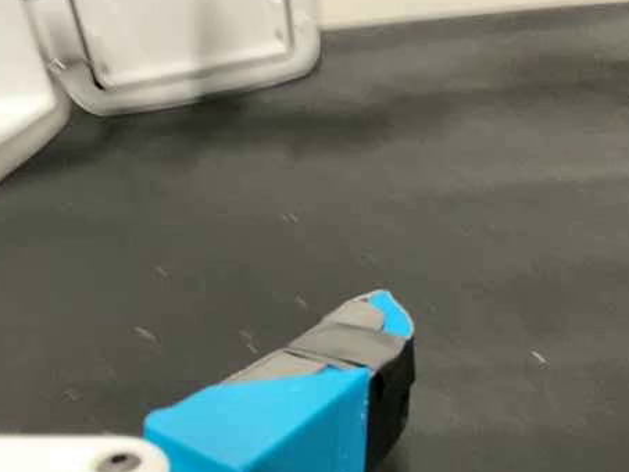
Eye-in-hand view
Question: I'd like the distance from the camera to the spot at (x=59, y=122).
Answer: 60.8 cm or so.

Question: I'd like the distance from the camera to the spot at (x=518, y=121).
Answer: 50.7 cm or so.

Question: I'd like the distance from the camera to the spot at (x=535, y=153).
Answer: 45.2 cm or so.

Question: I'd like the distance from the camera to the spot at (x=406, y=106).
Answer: 56.7 cm or so.

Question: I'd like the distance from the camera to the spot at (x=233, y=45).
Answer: 65.0 cm or so.

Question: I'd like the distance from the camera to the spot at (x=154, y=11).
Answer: 61.0 cm or so.

